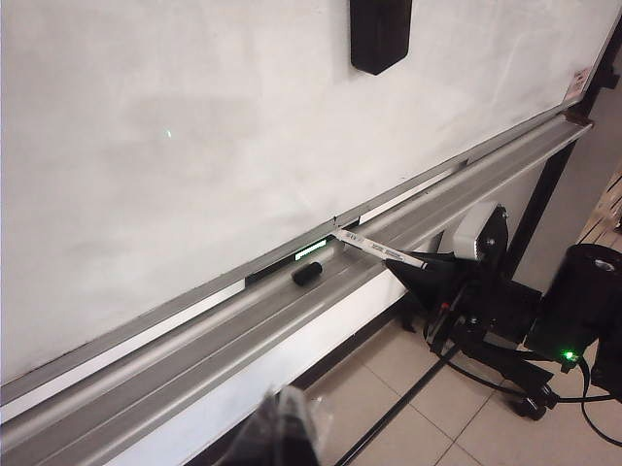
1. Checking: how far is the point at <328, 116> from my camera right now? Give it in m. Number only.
0.410
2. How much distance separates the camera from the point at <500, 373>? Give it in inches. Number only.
61.5
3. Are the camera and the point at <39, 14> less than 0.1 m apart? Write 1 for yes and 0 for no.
0
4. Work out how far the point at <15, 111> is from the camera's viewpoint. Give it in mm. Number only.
224
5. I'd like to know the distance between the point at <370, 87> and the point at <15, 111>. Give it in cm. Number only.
30.3
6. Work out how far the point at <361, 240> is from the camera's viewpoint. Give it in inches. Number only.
20.4
